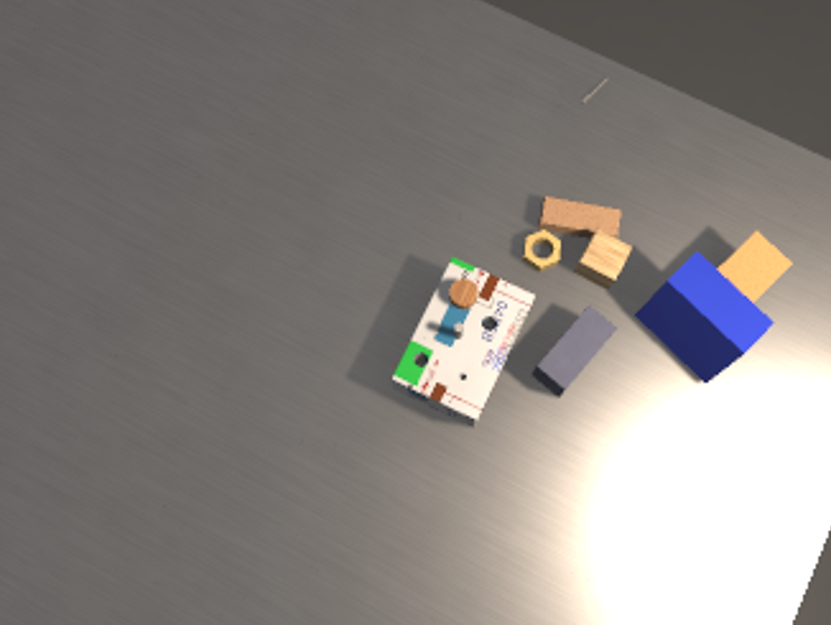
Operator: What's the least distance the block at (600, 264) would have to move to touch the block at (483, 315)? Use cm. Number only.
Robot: 5.4
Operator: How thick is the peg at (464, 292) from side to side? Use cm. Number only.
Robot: 2.4
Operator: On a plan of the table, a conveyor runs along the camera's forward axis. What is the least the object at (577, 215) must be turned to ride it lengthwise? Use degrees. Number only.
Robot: 80
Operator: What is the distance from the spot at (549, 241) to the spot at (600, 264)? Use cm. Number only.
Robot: 5.5
